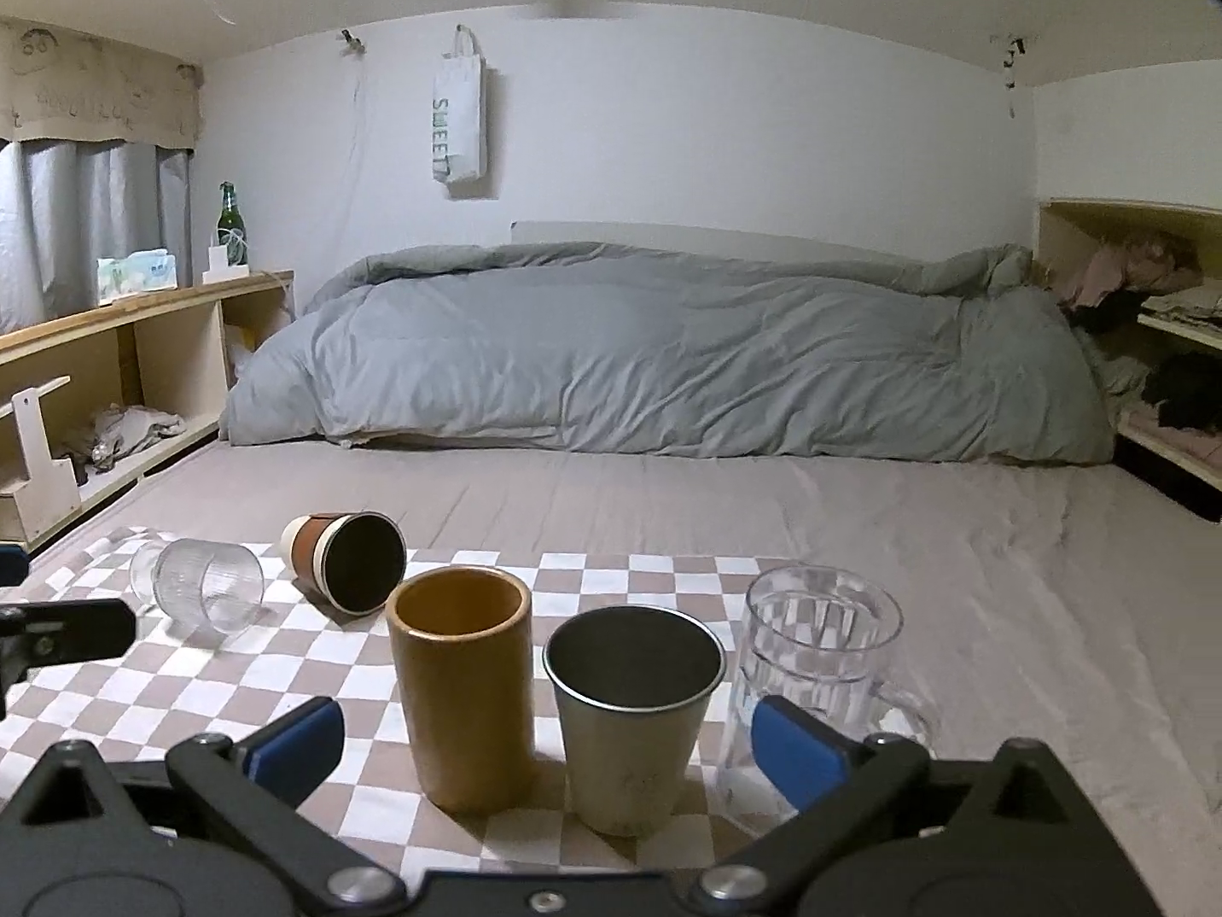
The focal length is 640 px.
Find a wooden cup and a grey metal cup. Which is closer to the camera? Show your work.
Wooden cup: pixel (442, 639), depth ≈ 27.3 cm
Grey metal cup: pixel (636, 674), depth ≈ 32.5 cm
Comparison: 27.3 < 32.5
Closer to the camera: wooden cup
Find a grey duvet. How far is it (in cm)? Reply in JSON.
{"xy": [546, 346], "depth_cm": 112.7}
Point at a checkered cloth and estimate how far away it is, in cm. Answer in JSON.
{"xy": [171, 689], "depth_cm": 40.4}
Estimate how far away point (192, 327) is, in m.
1.135
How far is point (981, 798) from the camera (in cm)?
6.5
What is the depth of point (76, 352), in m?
0.975
